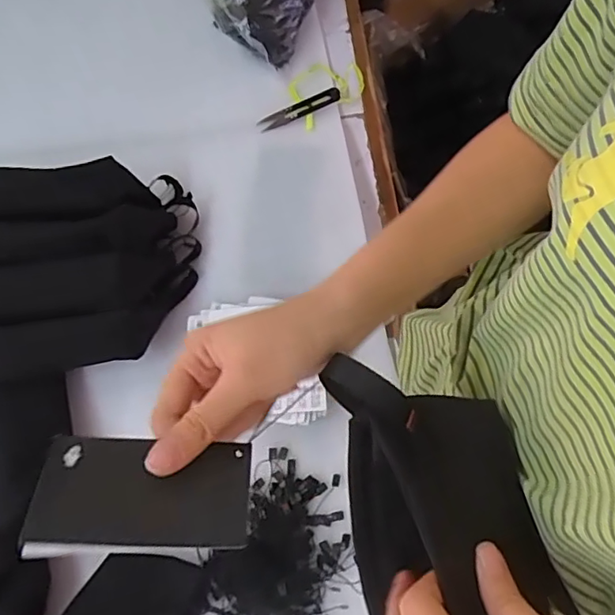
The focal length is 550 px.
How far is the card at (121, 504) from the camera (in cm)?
24.8
